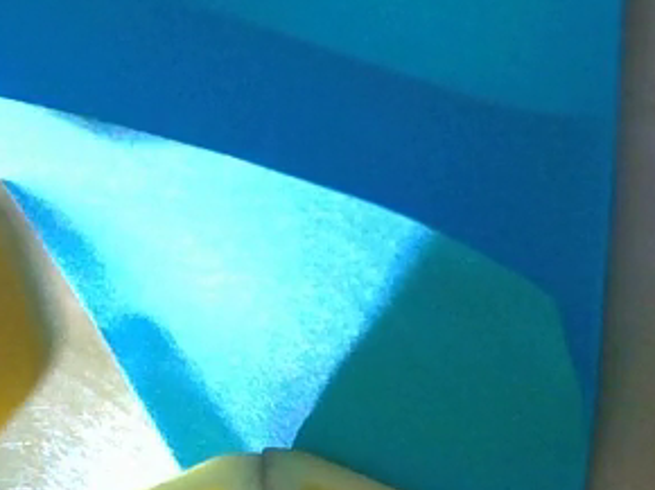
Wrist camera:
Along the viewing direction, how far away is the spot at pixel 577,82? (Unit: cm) 6.2
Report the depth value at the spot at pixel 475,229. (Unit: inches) 2.8
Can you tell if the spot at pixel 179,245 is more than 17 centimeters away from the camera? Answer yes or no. No
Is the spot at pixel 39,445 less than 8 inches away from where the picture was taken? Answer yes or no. Yes
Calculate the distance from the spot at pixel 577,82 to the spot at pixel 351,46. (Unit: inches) 0.7
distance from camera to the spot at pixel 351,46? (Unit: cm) 7.1
